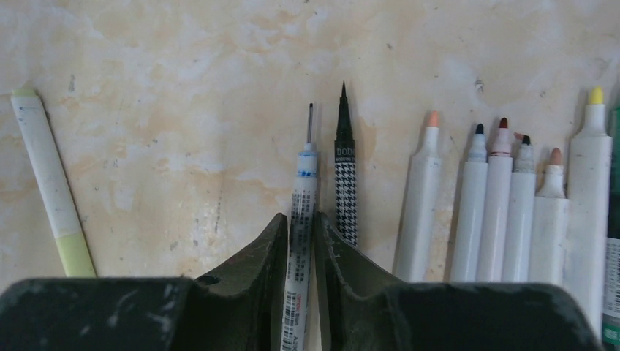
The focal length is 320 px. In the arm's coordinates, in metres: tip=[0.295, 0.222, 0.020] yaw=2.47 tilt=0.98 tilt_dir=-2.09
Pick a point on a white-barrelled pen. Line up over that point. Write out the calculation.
White-barrelled pen: pixel (477, 166)
Going straight down, the gripper lands at: (301, 221)
Offset right in the picture ~ 0.077 m
Offset up in the picture ~ 0.024 m
Picture right, in the arm's axes = (cos(yaw), sin(yaw)) = (cos(2.47), sin(2.47)) = (-0.783, 0.622)
Picture up, in the arm's axes = (-sin(yaw), cos(yaw)) = (-0.622, -0.783)
Move = offset right * picture right + offset up * picture up = 0.077 * (-0.783, 0.622) + 0.024 * (-0.622, -0.783) = (-0.075, 0.029) m
Goal = tip + move = (0.295, 0.222) + (-0.075, 0.029) = (0.220, 0.251) m
Distance to move = sqrt((-0.075)**2 + 0.029**2) = 0.080 m
Lined up to begin with (within 0.02 m)? 0.080 >= 0.02, so no
